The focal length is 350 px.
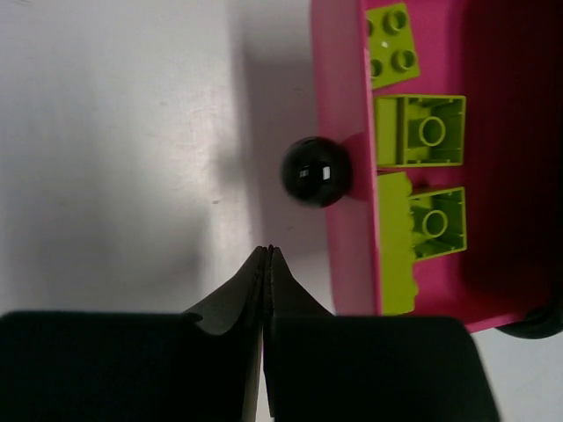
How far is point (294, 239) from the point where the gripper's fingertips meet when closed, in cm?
8.7

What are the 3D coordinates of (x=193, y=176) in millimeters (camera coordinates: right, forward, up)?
(-52, 205, 24)

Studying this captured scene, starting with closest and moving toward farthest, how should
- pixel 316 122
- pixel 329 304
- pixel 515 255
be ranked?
pixel 515 255 < pixel 316 122 < pixel 329 304

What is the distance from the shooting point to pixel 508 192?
0.180 m

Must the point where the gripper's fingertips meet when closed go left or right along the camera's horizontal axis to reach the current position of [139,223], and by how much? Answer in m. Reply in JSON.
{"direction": "left", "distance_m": 0.076}

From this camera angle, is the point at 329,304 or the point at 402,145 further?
the point at 329,304

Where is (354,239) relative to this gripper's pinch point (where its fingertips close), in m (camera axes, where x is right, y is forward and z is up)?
(0.038, 0.001, 0.006)

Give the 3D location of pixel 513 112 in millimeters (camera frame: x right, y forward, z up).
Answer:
(116, 171, 52)

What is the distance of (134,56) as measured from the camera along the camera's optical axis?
0.185 meters

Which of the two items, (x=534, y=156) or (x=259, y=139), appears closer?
(x=534, y=156)

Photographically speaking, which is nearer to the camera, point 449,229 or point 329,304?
point 449,229

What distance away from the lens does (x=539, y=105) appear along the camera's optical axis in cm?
16.3

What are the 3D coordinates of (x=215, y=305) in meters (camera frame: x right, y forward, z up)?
(-0.016, 0.084, -0.022)

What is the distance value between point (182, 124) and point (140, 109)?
24 mm

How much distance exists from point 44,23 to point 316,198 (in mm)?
161

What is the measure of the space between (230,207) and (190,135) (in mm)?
49

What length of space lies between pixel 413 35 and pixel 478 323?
14.3 centimetres

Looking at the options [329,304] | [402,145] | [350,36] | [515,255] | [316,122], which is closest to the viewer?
[350,36]

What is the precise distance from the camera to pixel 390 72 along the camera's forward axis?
0.147 m

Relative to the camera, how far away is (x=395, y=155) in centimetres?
15.2

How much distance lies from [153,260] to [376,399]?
0.194 metres

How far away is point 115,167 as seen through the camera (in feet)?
0.620

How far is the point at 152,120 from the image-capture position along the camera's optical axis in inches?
7.58

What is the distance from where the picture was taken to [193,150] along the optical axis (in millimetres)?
203

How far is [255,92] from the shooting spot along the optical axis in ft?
0.694

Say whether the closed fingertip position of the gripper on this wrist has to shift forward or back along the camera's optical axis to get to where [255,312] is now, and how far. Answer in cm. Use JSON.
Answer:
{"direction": "back", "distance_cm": 6.9}
